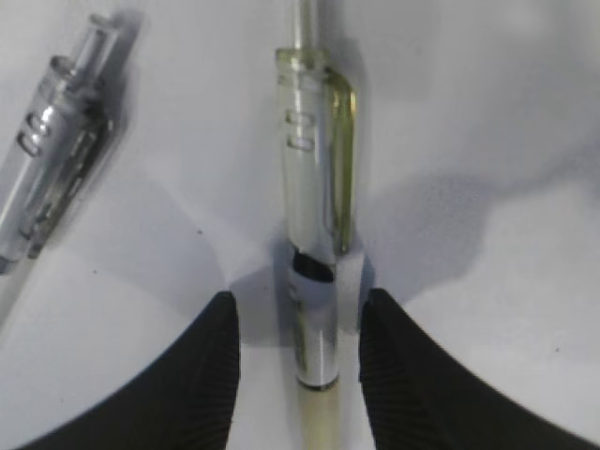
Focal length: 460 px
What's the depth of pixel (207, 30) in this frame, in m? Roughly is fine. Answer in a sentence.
Pixel (207, 30) has a depth from the camera of 0.09 m.
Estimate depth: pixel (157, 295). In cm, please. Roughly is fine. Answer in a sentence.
Measured from the camera, pixel (157, 295) is 12 cm away.
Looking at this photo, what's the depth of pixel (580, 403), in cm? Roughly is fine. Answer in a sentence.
Along the camera's viewing axis, pixel (580, 403) is 13 cm out.
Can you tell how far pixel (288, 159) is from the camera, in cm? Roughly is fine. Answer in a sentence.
The distance from the camera to pixel (288, 159) is 10 cm.
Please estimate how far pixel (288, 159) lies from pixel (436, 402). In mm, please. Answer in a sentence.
The vector from pixel (288, 159) to pixel (436, 402) has a length of 54 mm.
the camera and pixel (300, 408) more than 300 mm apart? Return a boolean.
false
